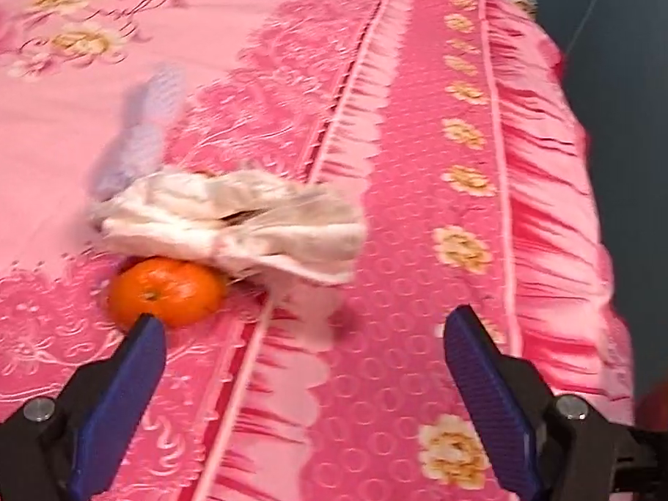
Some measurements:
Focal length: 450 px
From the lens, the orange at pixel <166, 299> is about 23.5 centimeters away.
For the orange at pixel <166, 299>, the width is 3.9 centimeters.
